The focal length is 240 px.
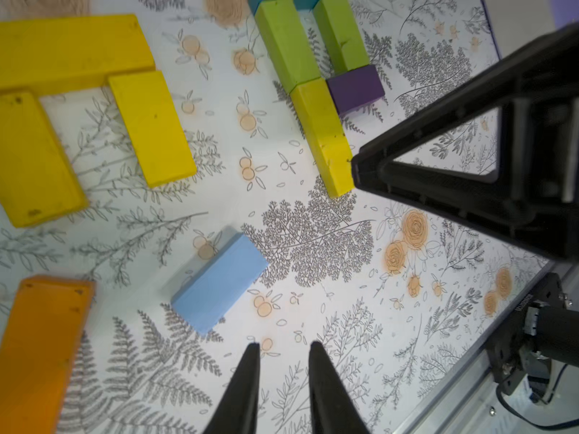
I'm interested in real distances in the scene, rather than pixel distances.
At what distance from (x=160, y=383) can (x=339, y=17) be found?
0.964 feet

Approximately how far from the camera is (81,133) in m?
0.139

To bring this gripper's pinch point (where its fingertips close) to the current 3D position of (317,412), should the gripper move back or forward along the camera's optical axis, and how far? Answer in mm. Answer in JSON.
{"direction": "back", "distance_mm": 31}

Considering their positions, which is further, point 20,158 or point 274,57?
point 274,57

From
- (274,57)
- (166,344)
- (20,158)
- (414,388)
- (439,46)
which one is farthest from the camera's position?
(439,46)

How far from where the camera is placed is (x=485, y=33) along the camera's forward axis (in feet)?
1.141

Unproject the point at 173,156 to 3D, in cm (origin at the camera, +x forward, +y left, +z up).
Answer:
(14.7, 7.1, 3.5)

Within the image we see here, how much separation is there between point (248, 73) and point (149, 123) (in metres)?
0.086

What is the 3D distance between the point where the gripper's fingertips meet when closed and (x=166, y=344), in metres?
0.098

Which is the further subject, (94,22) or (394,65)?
(394,65)

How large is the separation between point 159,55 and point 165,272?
13.5cm

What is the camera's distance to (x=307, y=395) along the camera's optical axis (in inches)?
7.71

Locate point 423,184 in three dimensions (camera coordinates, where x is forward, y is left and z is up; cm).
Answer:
(11.8, -6.3, 1.4)

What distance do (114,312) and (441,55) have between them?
0.403 metres

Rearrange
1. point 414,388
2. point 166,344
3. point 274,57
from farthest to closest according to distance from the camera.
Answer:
point 414,388 → point 274,57 → point 166,344

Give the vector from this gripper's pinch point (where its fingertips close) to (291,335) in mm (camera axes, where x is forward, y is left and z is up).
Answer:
(97, -5, -37)

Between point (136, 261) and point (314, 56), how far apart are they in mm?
192

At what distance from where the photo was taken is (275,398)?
0.184 metres

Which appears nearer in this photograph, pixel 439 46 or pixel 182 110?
pixel 182 110

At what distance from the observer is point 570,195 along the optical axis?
84 millimetres

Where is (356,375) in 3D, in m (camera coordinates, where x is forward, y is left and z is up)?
(0.219, -0.059, -0.131)

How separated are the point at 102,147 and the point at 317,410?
0.168 meters

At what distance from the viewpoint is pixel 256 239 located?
0.600ft

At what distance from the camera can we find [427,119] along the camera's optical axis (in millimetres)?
108

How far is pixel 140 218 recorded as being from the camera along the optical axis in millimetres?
149

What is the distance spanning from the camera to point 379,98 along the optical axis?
23.0 cm

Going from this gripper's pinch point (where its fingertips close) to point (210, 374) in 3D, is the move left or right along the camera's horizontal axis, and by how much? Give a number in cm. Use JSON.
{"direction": "left", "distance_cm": 5.0}
